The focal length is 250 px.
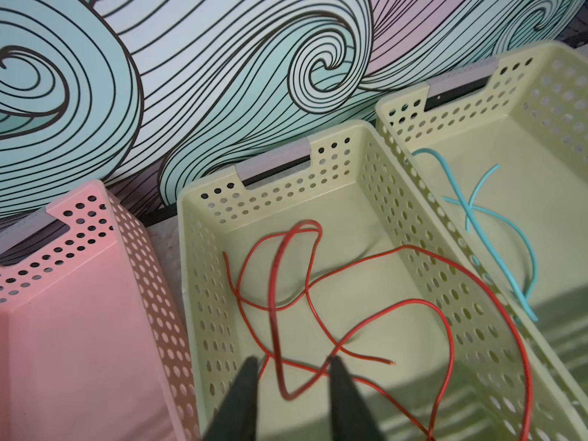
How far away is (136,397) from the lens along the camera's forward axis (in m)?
0.241

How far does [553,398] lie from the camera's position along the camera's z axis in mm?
140

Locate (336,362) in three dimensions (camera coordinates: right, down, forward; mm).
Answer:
(14, 45, 83)

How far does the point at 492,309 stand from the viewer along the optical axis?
16.7 cm

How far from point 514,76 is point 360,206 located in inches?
8.77

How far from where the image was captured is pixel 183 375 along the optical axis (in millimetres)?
195

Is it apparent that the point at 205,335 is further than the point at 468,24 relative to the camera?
No

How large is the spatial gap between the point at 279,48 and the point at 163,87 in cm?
13.2

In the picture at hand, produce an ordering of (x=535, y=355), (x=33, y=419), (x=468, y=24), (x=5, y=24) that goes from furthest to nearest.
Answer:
(x=468, y=24) → (x=33, y=419) → (x=5, y=24) → (x=535, y=355)

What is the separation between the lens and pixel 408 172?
231mm

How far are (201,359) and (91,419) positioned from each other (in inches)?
6.78

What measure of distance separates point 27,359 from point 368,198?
1.424ft

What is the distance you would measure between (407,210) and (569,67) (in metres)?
0.233

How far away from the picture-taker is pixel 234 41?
261mm

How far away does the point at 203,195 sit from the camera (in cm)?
26.4

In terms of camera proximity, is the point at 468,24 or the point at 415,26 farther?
the point at 468,24

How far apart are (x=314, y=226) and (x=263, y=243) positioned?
0.211 ft

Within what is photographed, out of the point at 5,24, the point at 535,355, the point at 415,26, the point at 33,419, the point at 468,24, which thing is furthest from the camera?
the point at 468,24

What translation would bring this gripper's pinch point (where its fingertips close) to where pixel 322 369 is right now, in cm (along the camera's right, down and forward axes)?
(2.8, 7.7, 13.5)

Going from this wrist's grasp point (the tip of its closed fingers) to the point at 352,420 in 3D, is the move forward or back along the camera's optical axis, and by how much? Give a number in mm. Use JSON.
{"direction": "back", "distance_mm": 36}

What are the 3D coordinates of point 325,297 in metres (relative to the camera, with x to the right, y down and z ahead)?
(0.033, 0.076, 0.260)

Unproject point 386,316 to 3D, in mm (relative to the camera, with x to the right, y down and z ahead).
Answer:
(91, 89, 243)

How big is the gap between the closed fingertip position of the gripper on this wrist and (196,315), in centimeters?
12.8

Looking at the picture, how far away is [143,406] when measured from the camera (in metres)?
0.236

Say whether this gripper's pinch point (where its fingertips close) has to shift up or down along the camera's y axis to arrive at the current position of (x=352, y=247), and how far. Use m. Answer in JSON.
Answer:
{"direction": "up", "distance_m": 0.024}

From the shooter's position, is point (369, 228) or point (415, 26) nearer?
point (369, 228)

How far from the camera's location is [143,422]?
0.230 meters
